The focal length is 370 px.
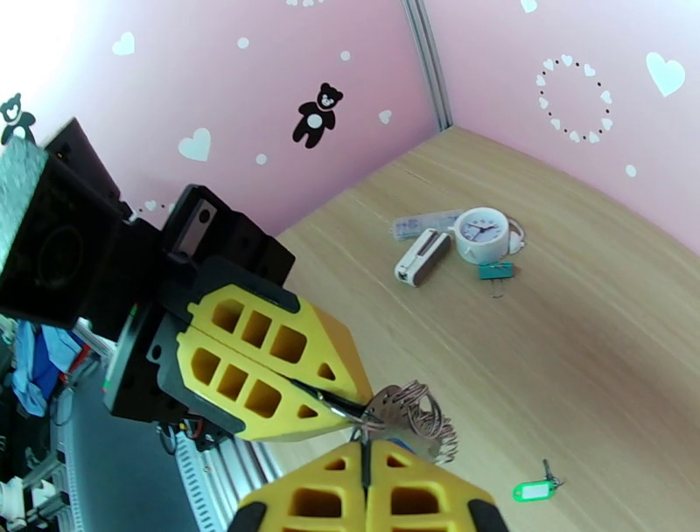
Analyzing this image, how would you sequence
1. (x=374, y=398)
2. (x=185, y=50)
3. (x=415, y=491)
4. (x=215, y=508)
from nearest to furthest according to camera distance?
(x=415, y=491)
(x=374, y=398)
(x=215, y=508)
(x=185, y=50)

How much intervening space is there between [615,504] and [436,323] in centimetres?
35.6

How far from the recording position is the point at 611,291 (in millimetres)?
438

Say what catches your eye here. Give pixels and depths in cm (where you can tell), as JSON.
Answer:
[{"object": "teal clip", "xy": [496, 271], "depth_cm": 51.5}, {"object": "keyring", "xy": [411, 421]}, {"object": "green-tagged key", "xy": [534, 491], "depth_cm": 31.0}]

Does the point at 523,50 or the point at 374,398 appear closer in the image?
the point at 374,398

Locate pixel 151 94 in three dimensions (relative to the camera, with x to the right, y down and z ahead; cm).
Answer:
(-39.6, -33.8, 53.4)

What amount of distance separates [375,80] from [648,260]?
680mm

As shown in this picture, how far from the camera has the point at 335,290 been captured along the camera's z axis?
0.604m

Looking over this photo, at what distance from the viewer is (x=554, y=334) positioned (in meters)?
0.433

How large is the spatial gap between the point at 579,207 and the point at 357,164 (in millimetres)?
513

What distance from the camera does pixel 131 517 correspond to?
0.400 meters

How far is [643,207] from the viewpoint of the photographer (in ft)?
1.618

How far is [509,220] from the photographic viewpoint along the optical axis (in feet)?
1.923

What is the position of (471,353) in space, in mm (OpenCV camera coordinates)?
(141, 101, 459)

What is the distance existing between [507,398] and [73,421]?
0.880 m

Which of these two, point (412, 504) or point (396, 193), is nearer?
point (412, 504)

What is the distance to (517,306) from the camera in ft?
1.572

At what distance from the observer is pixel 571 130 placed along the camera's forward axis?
21.85 inches
